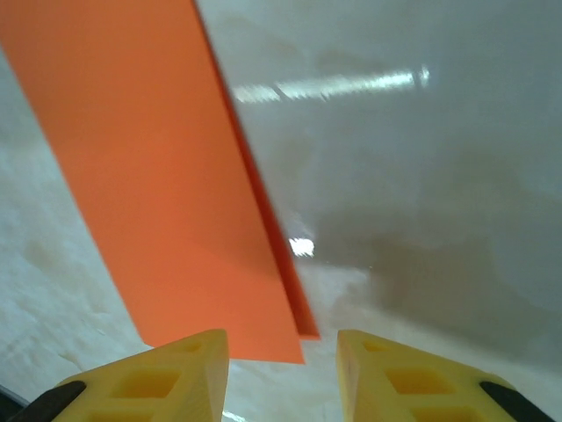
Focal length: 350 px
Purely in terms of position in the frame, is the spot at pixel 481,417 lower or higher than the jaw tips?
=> lower
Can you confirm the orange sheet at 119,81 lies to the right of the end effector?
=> no
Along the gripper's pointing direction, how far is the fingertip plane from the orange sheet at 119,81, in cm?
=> 5.7
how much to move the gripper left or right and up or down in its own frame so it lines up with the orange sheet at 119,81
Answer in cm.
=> left: 5.6 and up: 6.2
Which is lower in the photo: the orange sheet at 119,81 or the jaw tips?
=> the jaw tips
